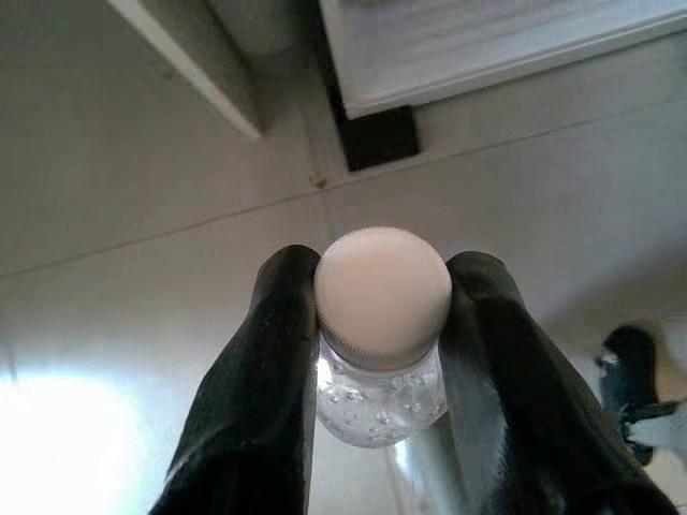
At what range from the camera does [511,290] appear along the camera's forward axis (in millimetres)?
82

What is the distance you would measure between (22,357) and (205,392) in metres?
0.88

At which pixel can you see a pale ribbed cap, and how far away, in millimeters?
(383, 289), 86 millimeters

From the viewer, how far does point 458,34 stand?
59.7 centimetres

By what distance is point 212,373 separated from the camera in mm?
66

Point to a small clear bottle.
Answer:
(381, 397)

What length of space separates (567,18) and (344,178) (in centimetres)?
37.8

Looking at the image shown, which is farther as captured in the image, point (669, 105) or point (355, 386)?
point (669, 105)

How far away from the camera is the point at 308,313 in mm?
78

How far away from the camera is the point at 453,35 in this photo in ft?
1.96

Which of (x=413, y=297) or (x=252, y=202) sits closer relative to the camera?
(x=413, y=297)

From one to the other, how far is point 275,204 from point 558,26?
1.568 feet

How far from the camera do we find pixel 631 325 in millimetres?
655

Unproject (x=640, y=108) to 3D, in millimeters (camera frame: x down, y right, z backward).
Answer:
(-225, 447, -661)

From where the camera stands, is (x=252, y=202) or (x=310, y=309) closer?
(x=310, y=309)

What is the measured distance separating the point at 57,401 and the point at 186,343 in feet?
0.84

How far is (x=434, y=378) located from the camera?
0.10 metres

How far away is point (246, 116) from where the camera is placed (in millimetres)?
612

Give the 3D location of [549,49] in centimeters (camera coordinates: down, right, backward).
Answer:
(-30.1, 29.5, -63.4)

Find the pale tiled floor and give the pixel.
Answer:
(129, 214)
